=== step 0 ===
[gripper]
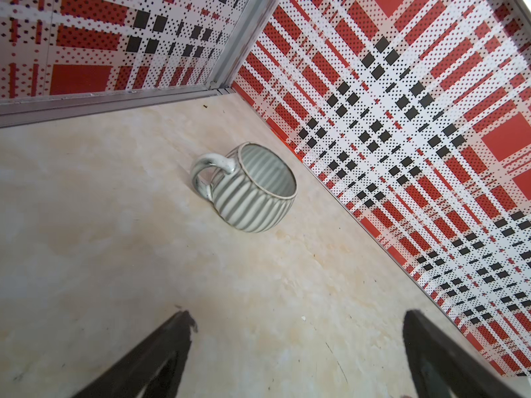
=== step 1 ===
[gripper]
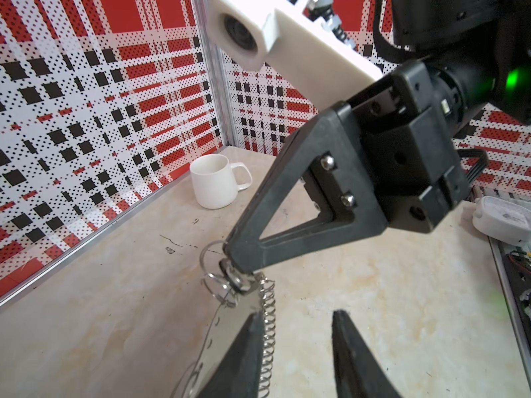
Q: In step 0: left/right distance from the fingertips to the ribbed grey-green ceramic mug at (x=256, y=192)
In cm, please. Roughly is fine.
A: left by 4
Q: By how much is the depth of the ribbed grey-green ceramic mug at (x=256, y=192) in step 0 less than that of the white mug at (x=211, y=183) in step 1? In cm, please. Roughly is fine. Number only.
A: 23
